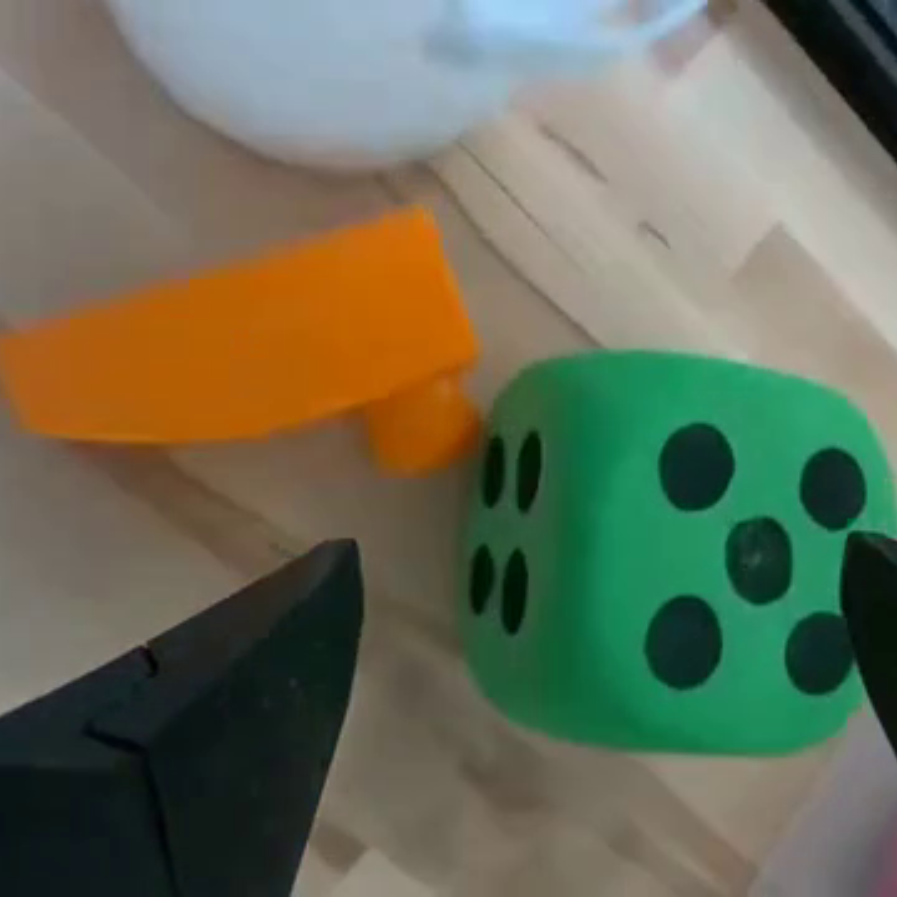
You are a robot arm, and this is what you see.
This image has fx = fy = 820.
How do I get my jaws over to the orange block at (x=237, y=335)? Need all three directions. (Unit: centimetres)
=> left 7.7 centimetres, up 1.7 centimetres, forward 7.5 centimetres
